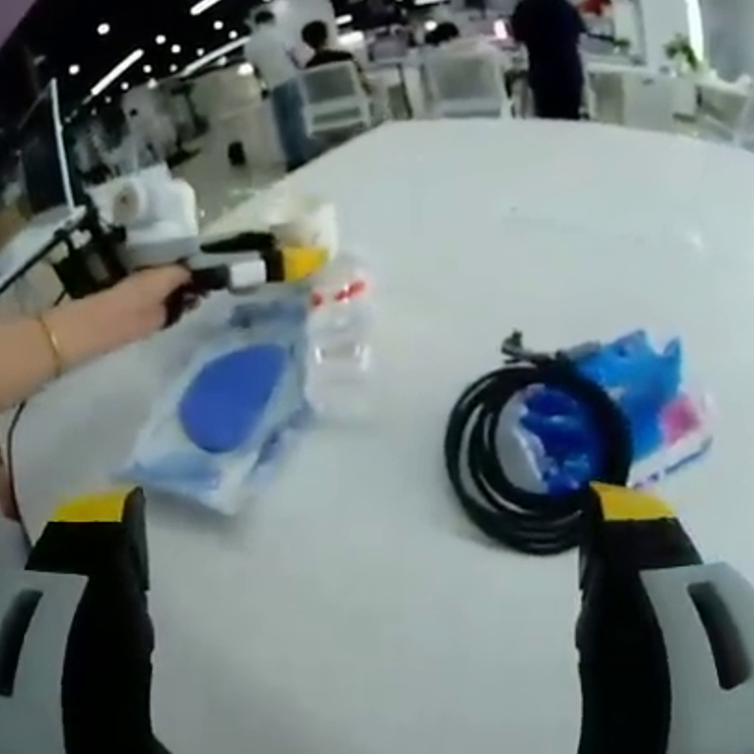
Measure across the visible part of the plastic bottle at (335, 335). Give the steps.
True size ≈ 4.4 cm
Endpoints: (308, 334), (370, 337)
Apparent size = √((370 - 308)² + (337 - 334)²) = 62 px
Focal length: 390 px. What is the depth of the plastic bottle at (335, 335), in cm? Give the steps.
Depth = focal length × true size / apparent size = 390 × 4.4 / 62 = 27.7 cm
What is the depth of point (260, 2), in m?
3.678
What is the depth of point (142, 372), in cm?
36.0
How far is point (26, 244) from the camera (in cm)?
48.2
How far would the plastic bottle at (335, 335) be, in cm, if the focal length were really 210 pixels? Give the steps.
Depth = focal length × true size / apparent size = 210 × 4.4 / 62 = 14.9 cm
